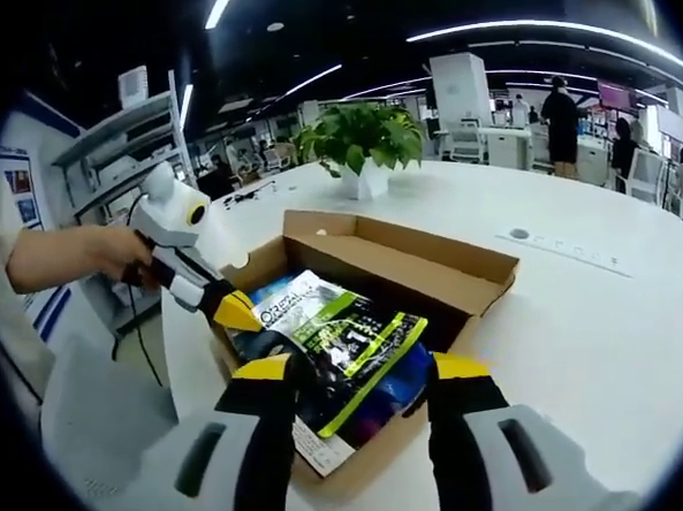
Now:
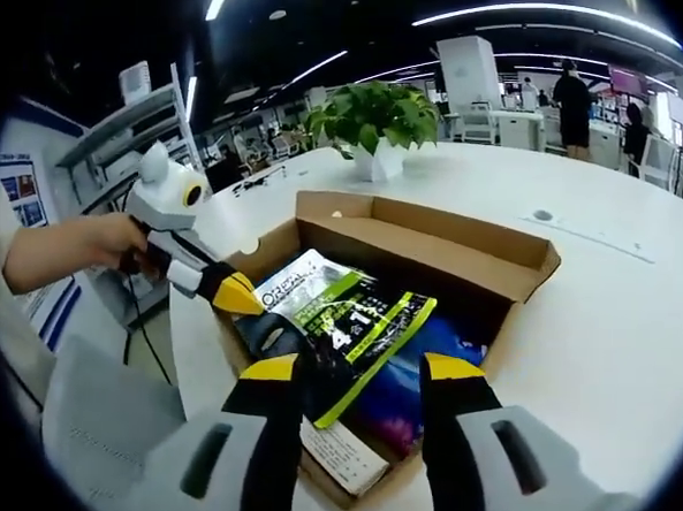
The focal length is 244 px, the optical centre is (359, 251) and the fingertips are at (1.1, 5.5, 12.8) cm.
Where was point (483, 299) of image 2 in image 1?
[442, 313]
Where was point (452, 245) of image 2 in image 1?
[424, 262]
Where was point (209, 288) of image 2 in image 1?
[210, 304]
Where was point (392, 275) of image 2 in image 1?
[364, 291]
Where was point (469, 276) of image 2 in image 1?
[429, 291]
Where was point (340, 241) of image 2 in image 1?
[321, 258]
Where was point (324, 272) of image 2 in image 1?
[320, 292]
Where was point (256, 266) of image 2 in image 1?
[245, 279]
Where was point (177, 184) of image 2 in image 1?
[182, 203]
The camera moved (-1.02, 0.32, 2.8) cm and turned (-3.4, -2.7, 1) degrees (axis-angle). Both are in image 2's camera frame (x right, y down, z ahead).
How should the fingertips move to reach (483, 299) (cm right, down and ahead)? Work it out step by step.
Same point in image 1: (442, 313)
Lens distortion: too large to triangulate
Depth ≈ 15.0 cm
Right of the camera ≈ 8.5 cm
Down from the camera ≈ 3.3 cm
From the fingertips = (right, down, depth) - fingertips = (8.5, 3.3, 15.0) - (1.1, 5.5, 12.8) = (7.4, -2.2, 2.2) cm
If I closed now, would that point be between the fingertips? no
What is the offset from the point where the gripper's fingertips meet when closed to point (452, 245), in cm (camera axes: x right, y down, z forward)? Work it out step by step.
Same point in image 1: (424, 262)
Lens distortion: too large to triangulate
Depth ≈ 29.5 cm
Right of the camera ≈ 11.8 cm
Down from the camera ≈ -0.7 cm
From the fingertips = (right, down, depth) - fingertips = (11.8, -0.7, 29.5) - (1.1, 5.5, 12.8) = (10.7, -6.2, 16.7) cm
If I closed now, would that point be between the fingertips? no
